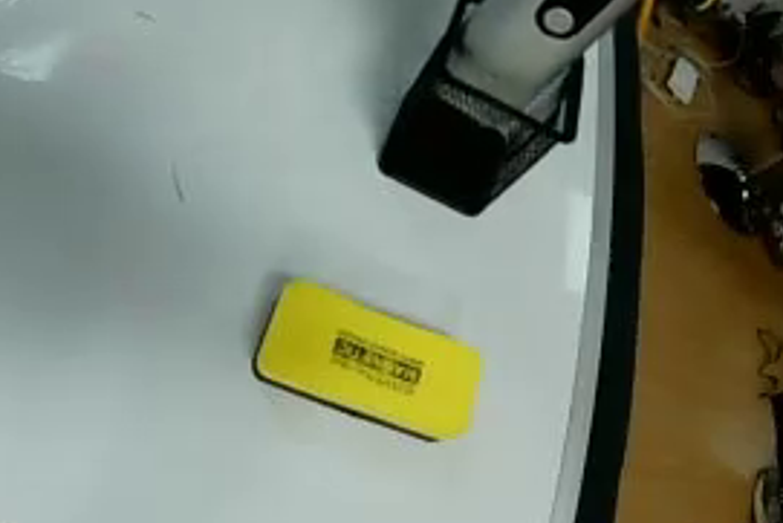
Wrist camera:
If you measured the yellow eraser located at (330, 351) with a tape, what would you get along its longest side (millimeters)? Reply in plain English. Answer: Based on the photo, the length of the yellow eraser located at (330, 351) is estimated at 109 mm.
